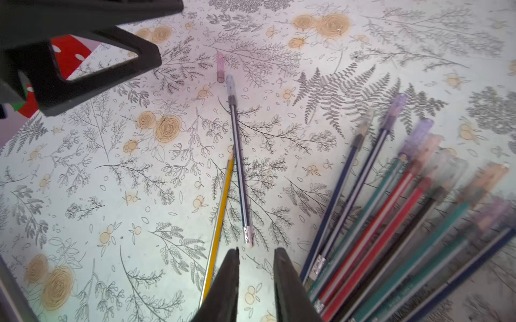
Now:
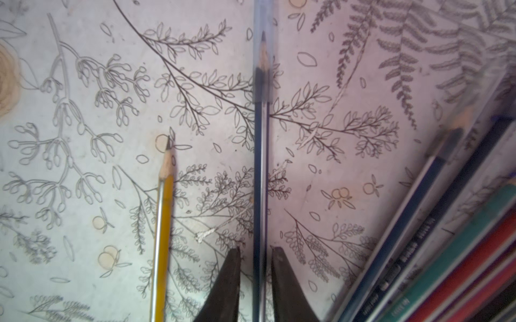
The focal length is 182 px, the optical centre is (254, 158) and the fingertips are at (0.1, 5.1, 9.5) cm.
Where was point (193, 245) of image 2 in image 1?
[239, 195]
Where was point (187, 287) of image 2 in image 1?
[234, 218]
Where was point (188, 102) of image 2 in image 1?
[242, 133]
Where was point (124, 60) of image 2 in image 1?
[220, 119]
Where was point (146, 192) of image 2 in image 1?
[220, 169]
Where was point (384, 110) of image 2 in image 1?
[327, 131]
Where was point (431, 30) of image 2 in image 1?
[343, 102]
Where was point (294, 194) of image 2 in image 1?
[289, 169]
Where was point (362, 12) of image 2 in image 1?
[313, 98]
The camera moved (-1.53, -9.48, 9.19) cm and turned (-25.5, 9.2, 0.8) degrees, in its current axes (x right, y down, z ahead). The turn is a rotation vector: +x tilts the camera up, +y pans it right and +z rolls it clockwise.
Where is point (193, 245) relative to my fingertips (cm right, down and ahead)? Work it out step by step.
Same point in image 1: (239, 195)
Lens distortion: small
Corrected for the turn = (239, 195) rotated by (25.5, -9.2, -0.8) degrees = (208, 113)
Parallax in y = 113 - 245 = -132 px
Pixels from centre = 113 - 158 = -45 px
Depth = (focal length × move down - pixels from centre × move ahead) / parallax = (182 × (-9.48) - (-45) × 9.19) / (-132) = (-1725.36 - (-413.55)) / (-132) = -1311.81 / (-132) = 9.9 cm
Right of the camera ≈ -3.4 cm
Down from the camera ≈ 4.5 cm
From the fingertips = (right, down, depth) - fingertips = (-3.4, 4.5, 9.9) - (0.1, 5.1, 9.5) = (-3.5, -0.6, 0.4) cm
Would the fingertips close on that exact spot? maybe
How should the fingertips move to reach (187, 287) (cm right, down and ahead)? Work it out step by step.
Same point in image 1: (234, 218)
Lens distortion: small
Corrected for the turn = (234, 218) rotated by (25.5, -9.2, -0.8) degrees = (205, 136)
Parallax in y = 136 - 287 = -151 px
Pixels from centre = 136 - 158 = -22 px
Depth = (focal length × move down - pixels from centre × move ahead) / parallax = (182 × (-9.48) - (-22) × 9.19) / (-151) = (-1725.36 - (-202.18)) / (-151) = -1523.18 / (-151) = 10.1 cm
Right of the camera ≈ -3.8 cm
Down from the camera ≈ 6.7 cm
From the fingertips = (right, down, depth) - fingertips = (-3.8, 6.7, 10.1) - (0.1, 5.1, 9.5) = (-3.9, 1.6, 0.6) cm
Would the fingertips close on that exact spot? maybe
